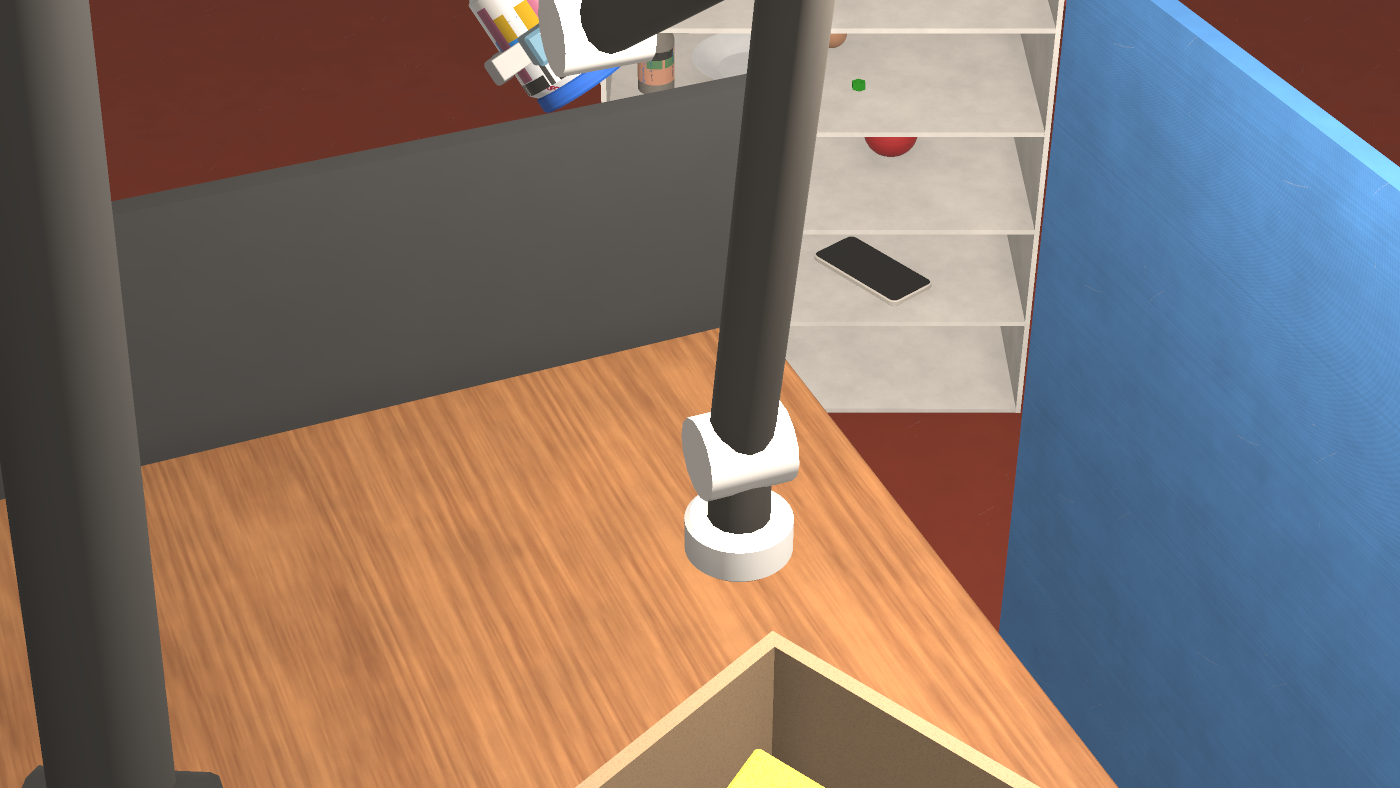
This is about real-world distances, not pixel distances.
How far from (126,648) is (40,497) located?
0.324 feet

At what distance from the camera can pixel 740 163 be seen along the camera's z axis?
1376 mm

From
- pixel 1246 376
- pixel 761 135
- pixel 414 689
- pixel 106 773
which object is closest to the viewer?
pixel 106 773

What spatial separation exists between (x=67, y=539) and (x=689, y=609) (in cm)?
58.1

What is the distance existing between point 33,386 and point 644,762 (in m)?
0.44

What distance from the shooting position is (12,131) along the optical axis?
100.8cm

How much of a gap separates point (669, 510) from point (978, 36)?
136.4 centimetres

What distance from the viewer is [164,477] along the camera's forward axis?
1708 mm

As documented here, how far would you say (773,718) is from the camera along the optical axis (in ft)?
4.64

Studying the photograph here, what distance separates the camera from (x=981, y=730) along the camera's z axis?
148.6cm

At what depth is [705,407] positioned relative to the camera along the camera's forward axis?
178.1cm

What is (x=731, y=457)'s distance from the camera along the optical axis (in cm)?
154.8

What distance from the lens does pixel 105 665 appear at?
3.720 feet

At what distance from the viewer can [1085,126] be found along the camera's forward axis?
6.131ft

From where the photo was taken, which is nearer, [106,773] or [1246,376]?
[106,773]

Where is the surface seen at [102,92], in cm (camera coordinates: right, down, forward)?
(-98.6, -49.8, 362.0)

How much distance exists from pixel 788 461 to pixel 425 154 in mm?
369

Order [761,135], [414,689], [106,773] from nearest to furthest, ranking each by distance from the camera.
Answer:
[106,773], [761,135], [414,689]

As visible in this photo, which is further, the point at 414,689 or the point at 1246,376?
the point at 1246,376

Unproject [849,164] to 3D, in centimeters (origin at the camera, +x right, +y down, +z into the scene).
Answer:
(19.6, -30.0, 286.9)

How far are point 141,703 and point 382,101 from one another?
253.1cm

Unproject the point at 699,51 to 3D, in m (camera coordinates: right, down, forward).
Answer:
(-0.001, -0.436, 2.790)
